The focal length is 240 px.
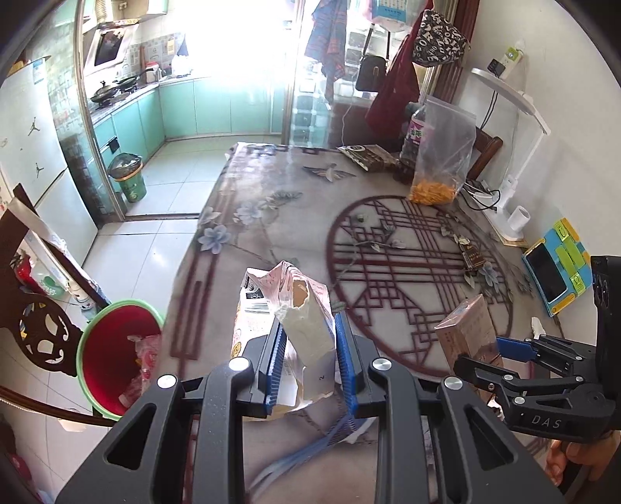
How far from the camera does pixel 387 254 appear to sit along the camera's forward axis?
0.418 meters

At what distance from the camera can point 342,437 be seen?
0.227 metres

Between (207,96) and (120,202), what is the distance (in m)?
1.427

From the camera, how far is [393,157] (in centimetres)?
61.0

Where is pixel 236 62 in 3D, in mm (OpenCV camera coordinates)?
(-826, -2187, 1845)

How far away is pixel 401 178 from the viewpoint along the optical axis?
58.9cm

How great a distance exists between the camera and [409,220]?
492 millimetres

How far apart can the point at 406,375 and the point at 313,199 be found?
452 millimetres

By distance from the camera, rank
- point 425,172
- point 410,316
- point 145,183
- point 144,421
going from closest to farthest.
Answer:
point 144,421 < point 410,316 < point 425,172 < point 145,183

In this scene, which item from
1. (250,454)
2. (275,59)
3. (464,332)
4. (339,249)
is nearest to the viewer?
(464,332)

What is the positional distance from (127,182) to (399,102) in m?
1.864

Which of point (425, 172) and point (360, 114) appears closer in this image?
point (425, 172)

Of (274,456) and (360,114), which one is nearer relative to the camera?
(274,456)

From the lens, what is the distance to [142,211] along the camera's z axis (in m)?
1.440

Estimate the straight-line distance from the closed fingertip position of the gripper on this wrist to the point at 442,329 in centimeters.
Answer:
10.5

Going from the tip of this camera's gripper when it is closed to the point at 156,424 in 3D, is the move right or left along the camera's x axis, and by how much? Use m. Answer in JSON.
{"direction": "left", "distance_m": 0.043}

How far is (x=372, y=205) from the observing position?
0.505m

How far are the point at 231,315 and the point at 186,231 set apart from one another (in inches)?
50.58

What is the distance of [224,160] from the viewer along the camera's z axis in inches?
76.16

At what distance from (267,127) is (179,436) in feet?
8.825

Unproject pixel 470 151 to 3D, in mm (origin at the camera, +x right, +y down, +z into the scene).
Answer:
(410, -282, 466)

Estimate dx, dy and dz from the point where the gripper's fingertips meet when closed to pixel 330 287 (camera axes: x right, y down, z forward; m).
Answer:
(0.029, 0.006, 0.229)

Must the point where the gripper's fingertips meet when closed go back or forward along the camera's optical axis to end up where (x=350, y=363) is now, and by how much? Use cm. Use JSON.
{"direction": "back", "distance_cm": 4.9}

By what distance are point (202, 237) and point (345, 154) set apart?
47.0 centimetres

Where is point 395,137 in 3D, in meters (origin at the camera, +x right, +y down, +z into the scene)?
(0.427, -0.627, 1.043)

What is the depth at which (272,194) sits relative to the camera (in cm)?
48.4

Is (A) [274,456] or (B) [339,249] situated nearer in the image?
(A) [274,456]
